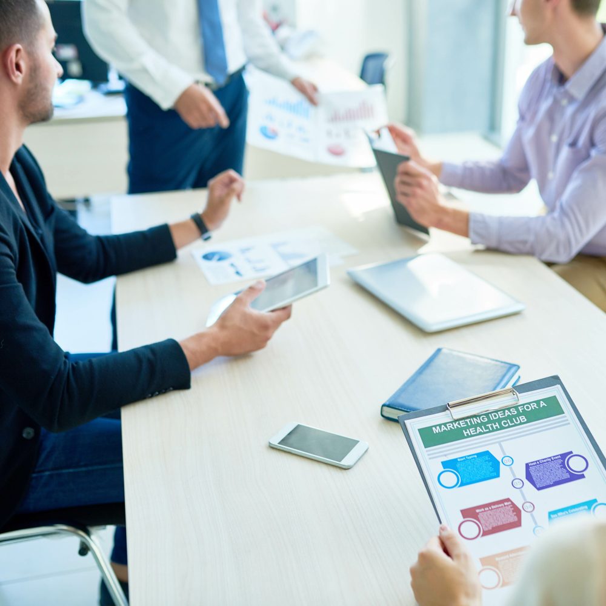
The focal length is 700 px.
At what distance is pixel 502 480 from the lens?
0.81m

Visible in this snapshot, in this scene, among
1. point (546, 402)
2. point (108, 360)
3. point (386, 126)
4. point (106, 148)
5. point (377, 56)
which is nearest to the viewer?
point (546, 402)

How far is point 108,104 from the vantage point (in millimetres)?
3578

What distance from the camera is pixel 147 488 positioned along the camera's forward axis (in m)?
0.93

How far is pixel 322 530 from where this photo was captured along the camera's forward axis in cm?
85

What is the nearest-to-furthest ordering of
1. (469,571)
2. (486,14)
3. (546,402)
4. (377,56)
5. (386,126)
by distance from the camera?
(469,571)
(546,402)
(386,126)
(377,56)
(486,14)

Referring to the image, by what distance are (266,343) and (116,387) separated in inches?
11.1

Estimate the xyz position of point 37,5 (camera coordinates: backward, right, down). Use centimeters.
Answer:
(-125, -47, -53)

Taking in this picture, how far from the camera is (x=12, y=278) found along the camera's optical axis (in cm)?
106

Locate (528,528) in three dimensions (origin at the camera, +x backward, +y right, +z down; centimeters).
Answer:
(-79, 25, 25)

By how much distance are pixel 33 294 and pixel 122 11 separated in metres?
1.08

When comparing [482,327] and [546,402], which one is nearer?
[546,402]

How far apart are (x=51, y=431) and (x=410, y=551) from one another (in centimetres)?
60

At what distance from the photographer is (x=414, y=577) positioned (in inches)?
28.4

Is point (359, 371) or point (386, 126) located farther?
point (386, 126)

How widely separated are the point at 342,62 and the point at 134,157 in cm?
431

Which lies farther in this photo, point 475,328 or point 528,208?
point 528,208

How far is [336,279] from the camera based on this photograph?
1.53 metres

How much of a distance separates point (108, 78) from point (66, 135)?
58cm

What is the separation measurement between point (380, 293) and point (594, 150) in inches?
26.1

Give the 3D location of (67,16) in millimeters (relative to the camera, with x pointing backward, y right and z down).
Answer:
(-3551, -1188, -1445)

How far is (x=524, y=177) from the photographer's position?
2066 mm

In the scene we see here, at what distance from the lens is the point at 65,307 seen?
3.11 meters
